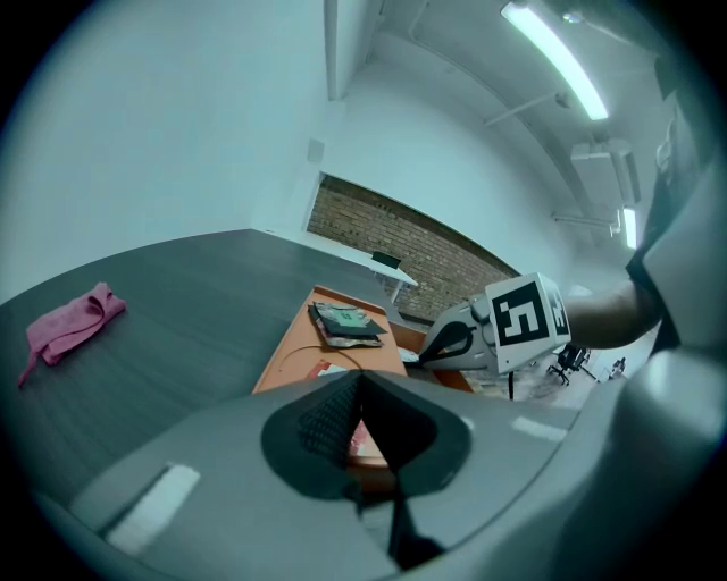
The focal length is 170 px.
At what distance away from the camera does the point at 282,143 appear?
812 millimetres

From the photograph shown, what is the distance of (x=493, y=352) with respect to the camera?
0.519 feet

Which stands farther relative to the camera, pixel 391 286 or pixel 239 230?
pixel 391 286

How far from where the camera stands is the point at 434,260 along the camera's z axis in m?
2.06

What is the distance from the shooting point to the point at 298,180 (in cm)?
138.5

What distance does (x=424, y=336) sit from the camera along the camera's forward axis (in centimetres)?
31.7

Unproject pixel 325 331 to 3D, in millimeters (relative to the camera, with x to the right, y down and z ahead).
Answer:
(-35, 45, 179)

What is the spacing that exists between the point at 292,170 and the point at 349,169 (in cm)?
58.7

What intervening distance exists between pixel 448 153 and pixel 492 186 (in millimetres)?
727

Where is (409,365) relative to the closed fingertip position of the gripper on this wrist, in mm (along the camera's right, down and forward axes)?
(74, 69, 146)

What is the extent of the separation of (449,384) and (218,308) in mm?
401

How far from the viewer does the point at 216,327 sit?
0.21 metres

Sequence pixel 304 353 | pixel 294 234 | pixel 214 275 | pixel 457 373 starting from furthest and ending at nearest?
pixel 294 234
pixel 214 275
pixel 457 373
pixel 304 353

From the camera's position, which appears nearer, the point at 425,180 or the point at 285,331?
the point at 285,331

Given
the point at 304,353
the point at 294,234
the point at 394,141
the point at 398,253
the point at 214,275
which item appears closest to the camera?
the point at 304,353

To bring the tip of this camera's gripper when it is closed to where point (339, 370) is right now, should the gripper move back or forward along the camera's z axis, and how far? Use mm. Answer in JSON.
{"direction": "forward", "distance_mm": 33}

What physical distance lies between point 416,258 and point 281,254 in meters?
1.73

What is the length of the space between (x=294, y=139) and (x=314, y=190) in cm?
62.9

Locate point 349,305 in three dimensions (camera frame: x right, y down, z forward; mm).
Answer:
(-15, 26, 279)

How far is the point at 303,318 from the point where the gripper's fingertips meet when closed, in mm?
115

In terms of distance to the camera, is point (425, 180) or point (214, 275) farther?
point (425, 180)

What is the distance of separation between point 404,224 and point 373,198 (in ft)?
1.53

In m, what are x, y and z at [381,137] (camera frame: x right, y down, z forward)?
(0.227, -1.515, 1.369)

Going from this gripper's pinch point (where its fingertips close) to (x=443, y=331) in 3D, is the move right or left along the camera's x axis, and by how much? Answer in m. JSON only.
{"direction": "right", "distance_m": 0.110}

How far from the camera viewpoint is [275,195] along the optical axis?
1078 mm

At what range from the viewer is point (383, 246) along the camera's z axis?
1.94m

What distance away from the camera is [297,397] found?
0.215ft
